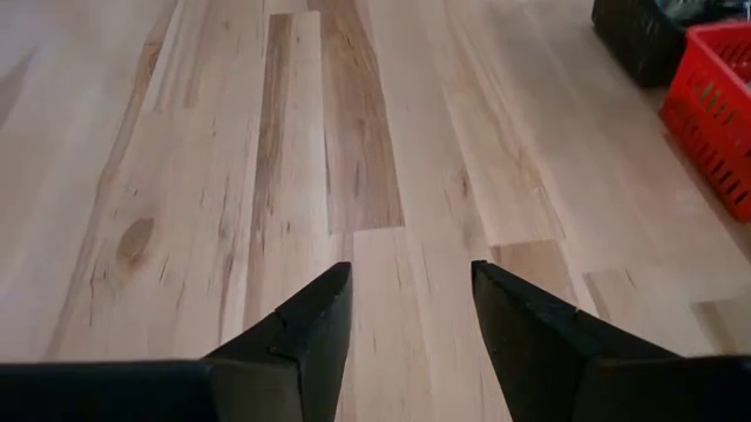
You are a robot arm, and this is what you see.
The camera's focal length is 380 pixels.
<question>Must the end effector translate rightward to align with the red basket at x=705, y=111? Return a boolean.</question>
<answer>true</answer>
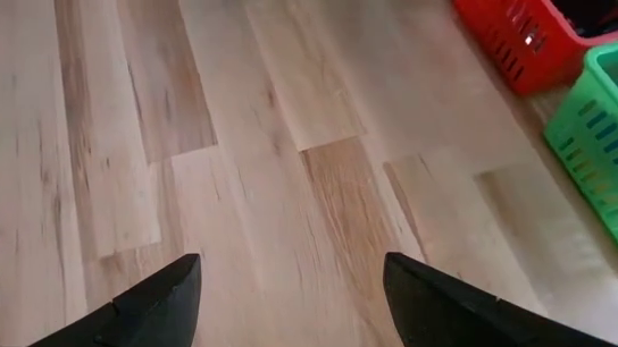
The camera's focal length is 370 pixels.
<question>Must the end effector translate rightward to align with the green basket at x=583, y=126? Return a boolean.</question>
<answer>true</answer>
